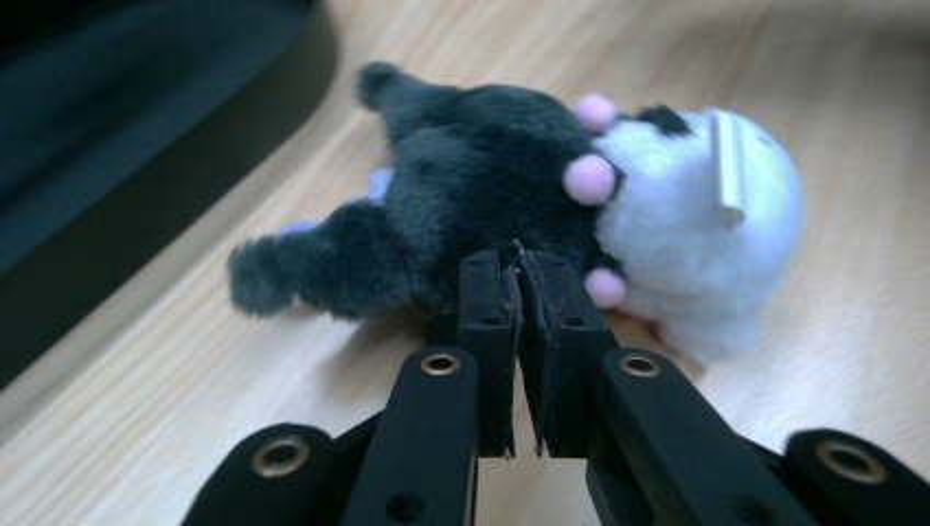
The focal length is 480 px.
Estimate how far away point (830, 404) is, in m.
0.123
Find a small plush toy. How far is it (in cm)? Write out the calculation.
Position in the image: (698, 224)
Opposite edges: (667, 343), (695, 113)
Size in pixels = sqrt((695 - 667)^2 + (343 - 113)^2) = 232 px
Physical size ≈ 5.5 cm
Depth = focal length * physical size / size in pixels = 480 * 5.5 / 232 = 11.4 cm
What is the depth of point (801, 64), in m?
0.190
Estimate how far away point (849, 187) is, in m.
0.158
